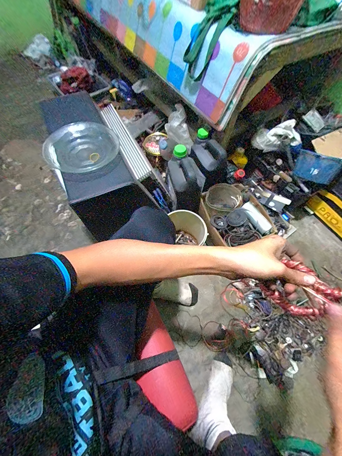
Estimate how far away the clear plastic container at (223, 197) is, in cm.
78.2
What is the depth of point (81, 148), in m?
0.56
